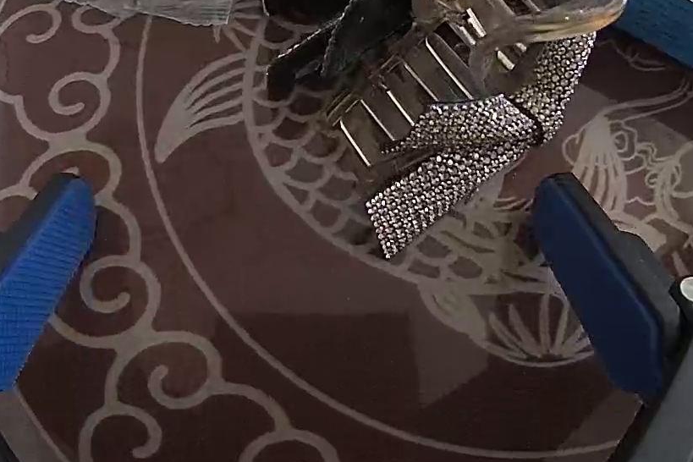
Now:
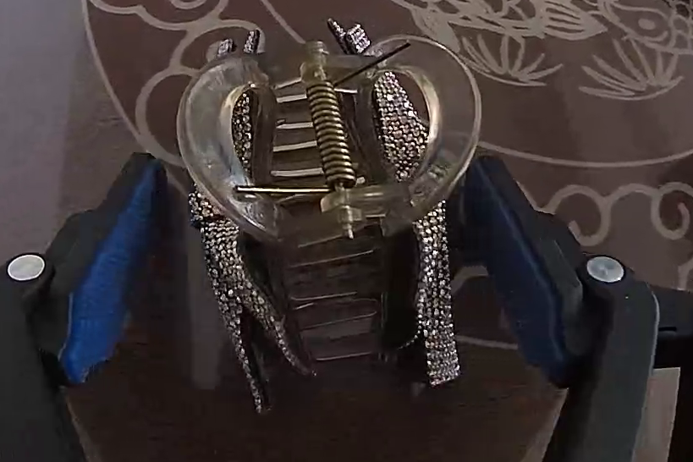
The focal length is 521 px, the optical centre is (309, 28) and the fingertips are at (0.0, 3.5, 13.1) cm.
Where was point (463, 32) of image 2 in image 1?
[489, 306]
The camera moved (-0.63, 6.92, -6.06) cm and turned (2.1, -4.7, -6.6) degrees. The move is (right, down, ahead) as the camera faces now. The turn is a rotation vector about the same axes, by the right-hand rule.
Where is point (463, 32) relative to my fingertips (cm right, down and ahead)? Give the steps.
In image 1: (489, 306)
Lens distortion: too large to triangulate
Estimated depth ≈ 15.5 cm
Right of the camera = (x − centre x) × depth / focal length = (463 − 309) × 15.5 / 521 = 4.6 cm
Down from the camera = (y − centre y) × depth / focal length = (32 − 28) × 15.5 / 521 = 0.1 cm
Offset = (right, down, depth) − fingertips = (4.6, 0.1, 15.5) − (0.0, 3.5, 13.1) = (4.6, -3.4, 2.4) cm
Between the fingers? no
